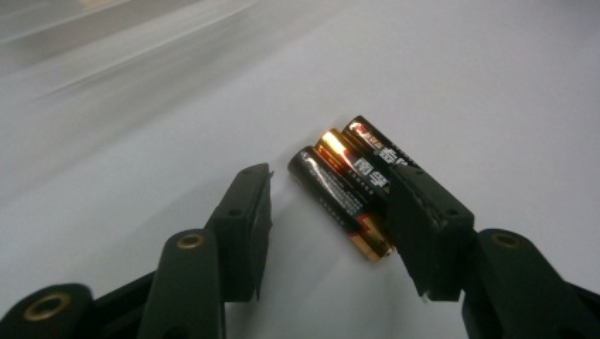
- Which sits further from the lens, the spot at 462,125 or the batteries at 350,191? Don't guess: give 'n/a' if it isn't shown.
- The spot at 462,125.
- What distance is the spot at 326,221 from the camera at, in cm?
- 12.3 cm, roughly.
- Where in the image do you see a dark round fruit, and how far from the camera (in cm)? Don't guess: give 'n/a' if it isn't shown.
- n/a
